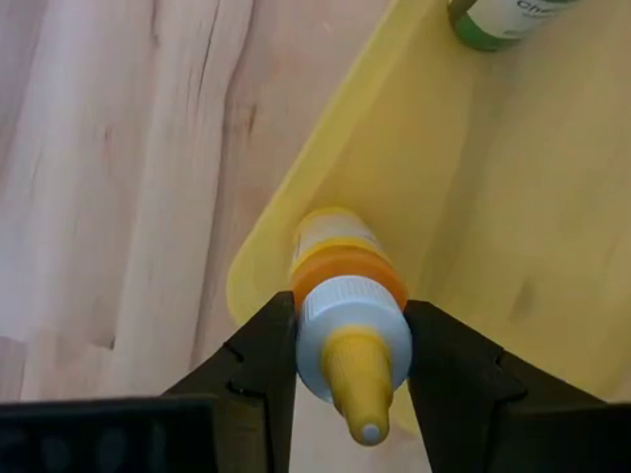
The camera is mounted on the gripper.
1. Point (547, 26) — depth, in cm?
16.6 cm
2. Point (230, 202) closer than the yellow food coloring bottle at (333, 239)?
No
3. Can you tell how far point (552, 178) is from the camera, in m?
0.177 m
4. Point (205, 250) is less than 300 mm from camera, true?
Yes
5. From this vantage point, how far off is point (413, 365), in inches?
3.7 in
